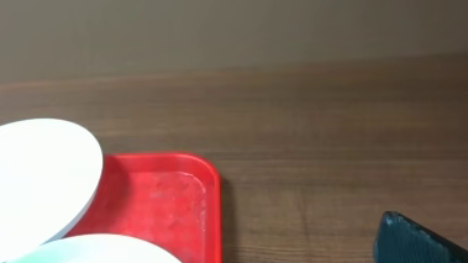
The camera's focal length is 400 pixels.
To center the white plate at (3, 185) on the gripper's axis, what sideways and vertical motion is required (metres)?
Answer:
left: 0.182, down: 0.190
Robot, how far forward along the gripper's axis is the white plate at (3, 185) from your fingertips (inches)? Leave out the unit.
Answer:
9.8
